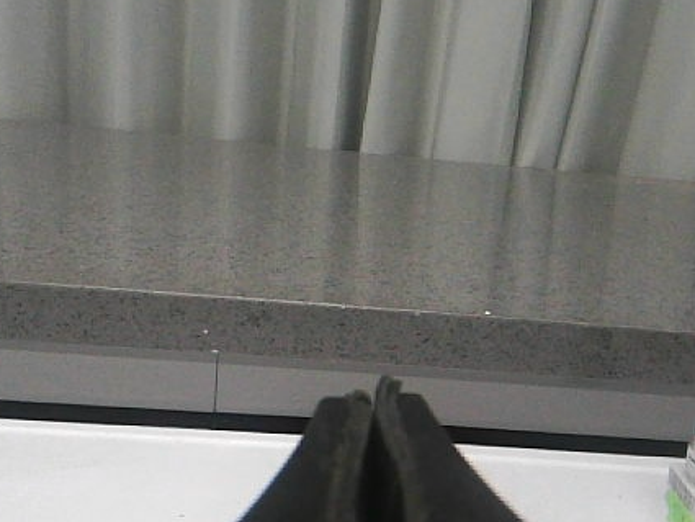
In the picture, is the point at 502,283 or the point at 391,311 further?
the point at 502,283

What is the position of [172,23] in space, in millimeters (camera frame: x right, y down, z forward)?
(-239, -325, 1111)

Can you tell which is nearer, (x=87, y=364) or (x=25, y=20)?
(x=87, y=364)

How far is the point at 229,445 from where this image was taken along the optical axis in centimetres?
53.3

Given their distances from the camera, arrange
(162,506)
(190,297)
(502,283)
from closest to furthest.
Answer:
(162,506) < (190,297) < (502,283)

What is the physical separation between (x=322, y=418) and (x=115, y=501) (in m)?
0.394

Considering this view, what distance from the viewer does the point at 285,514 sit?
0.280ft

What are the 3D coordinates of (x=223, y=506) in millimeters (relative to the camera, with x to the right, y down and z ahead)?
(-72, 143, 469)

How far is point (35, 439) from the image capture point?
52.5 cm

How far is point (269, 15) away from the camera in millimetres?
1095

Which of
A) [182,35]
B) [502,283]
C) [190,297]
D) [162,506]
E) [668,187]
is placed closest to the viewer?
[162,506]

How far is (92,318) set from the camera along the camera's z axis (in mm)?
522

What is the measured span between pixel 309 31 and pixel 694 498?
0.841 meters

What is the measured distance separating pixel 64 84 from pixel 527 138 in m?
0.661

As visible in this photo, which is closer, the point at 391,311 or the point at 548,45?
the point at 391,311

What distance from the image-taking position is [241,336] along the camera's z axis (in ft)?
1.730

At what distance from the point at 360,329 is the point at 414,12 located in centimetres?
68.7

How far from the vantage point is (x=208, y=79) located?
112.0cm

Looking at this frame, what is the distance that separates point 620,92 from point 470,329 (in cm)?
75.6

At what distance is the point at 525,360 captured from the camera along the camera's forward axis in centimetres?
53.3

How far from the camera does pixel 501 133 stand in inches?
44.36

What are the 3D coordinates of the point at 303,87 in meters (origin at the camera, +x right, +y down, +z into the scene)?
(-0.062, -0.244, 1.131)

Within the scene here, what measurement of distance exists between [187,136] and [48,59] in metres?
0.214
